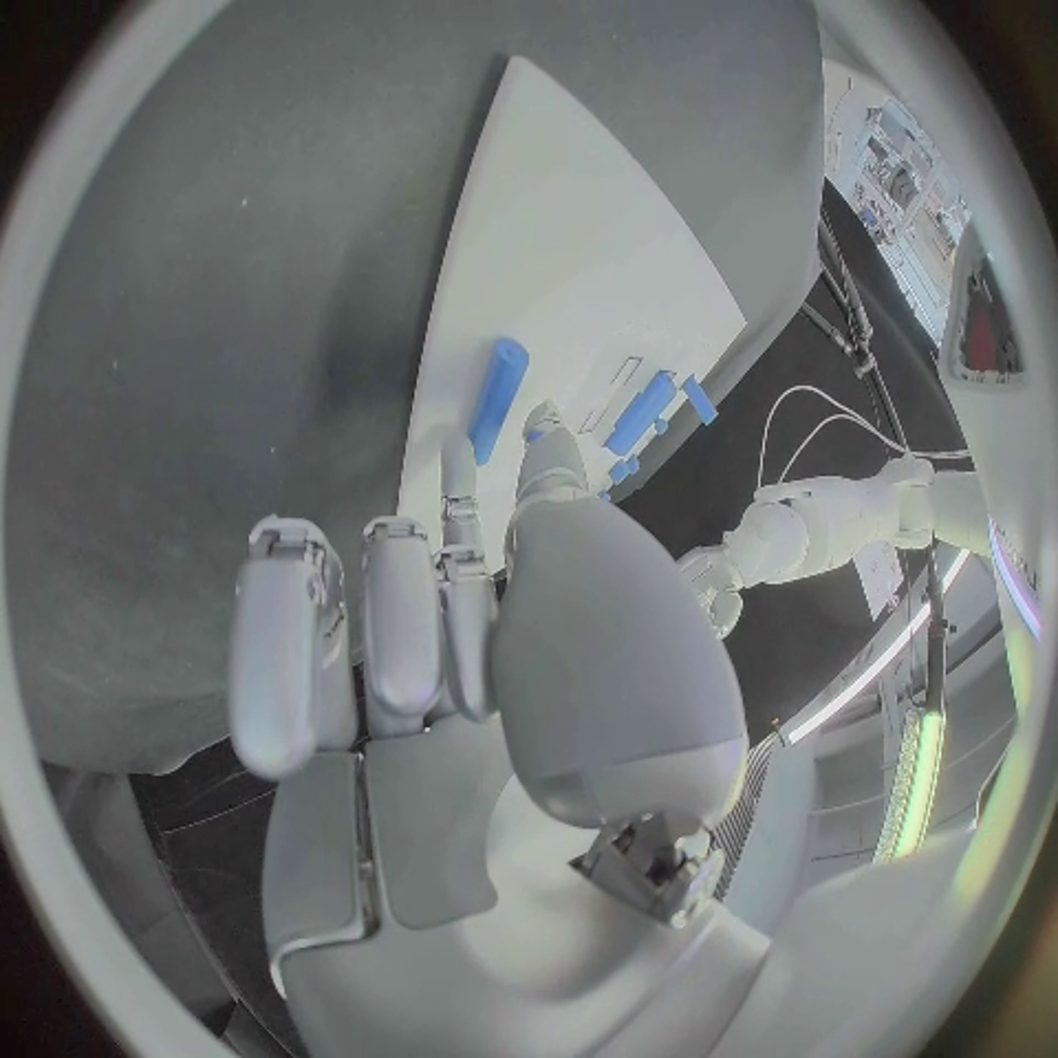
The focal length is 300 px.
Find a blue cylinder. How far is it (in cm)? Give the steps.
Pixel: (501, 400)
Edge pixels: (474, 447), (515, 343)
Size in pixels = √((515 − 474)² + (447 − 343)²) = 112 px
Actual size ≈ 4.0 cm
Distance = focal length × actual size ÷ size in pixels = 300 × 4.0 ÷ 112 = 10.7 cm
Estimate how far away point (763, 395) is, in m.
0.563
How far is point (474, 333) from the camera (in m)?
0.095
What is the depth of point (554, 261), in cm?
8.7
